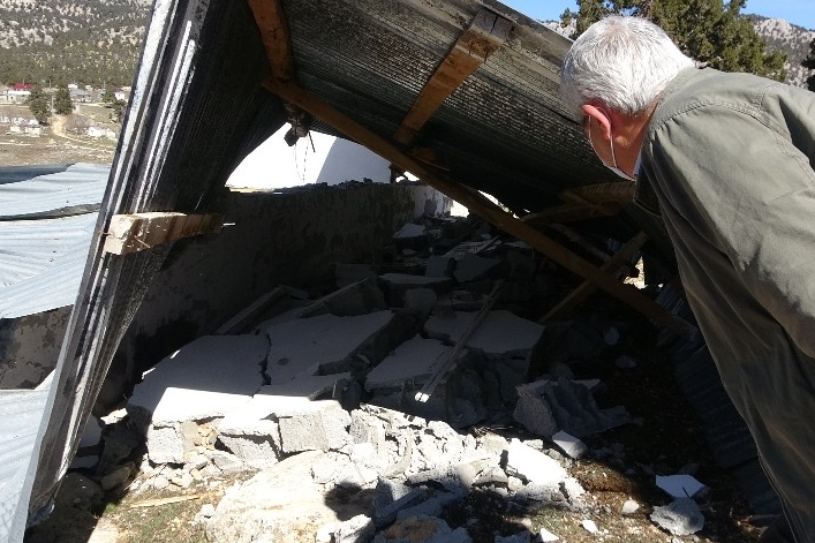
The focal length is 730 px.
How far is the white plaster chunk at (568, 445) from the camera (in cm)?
476.2
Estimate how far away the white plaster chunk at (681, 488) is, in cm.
432.0
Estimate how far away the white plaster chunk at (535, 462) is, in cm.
435.2
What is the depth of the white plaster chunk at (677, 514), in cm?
397.7
